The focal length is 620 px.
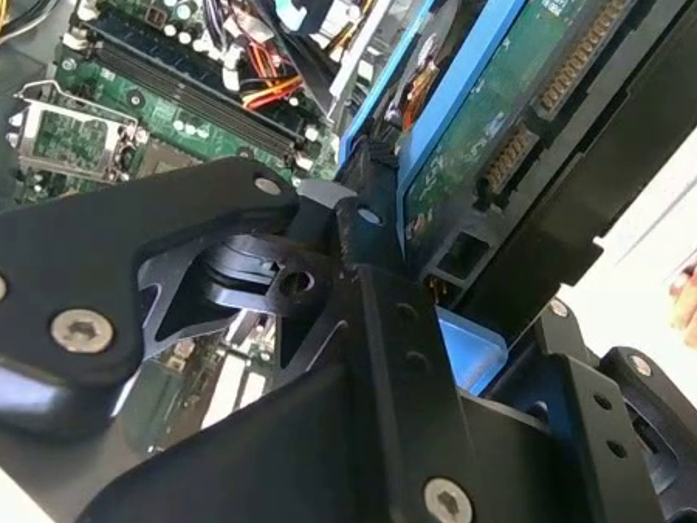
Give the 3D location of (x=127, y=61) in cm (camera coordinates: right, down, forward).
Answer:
(-13.1, -12.0, 36.9)

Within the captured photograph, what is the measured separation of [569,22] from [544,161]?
0.86 inches

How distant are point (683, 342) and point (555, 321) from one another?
0.369 m

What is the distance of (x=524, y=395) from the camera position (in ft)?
0.345

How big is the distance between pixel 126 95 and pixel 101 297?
355 millimetres

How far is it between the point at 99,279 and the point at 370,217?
2.35 inches

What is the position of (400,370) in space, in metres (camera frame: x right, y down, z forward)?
(0.007, 0.014, 0.078)

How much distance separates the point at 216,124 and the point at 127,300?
335 millimetres

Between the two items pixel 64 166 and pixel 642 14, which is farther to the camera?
pixel 64 166

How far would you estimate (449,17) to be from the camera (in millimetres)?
157

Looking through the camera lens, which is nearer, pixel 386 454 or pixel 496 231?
pixel 386 454

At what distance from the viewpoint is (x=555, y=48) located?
9.4cm

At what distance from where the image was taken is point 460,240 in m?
0.110

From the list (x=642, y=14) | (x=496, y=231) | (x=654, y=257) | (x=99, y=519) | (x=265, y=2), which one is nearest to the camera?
(x=99, y=519)

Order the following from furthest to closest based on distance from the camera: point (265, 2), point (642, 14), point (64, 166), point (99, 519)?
point (64, 166)
point (265, 2)
point (642, 14)
point (99, 519)

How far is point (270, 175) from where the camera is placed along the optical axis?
11.6 cm

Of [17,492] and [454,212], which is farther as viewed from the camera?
[454,212]

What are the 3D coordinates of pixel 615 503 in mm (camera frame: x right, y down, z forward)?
(32, 29, 73)

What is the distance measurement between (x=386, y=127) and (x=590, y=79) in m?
0.087

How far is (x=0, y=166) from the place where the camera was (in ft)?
1.331

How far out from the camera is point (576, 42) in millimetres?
91

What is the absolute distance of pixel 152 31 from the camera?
0.363m

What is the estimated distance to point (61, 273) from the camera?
0.073 metres
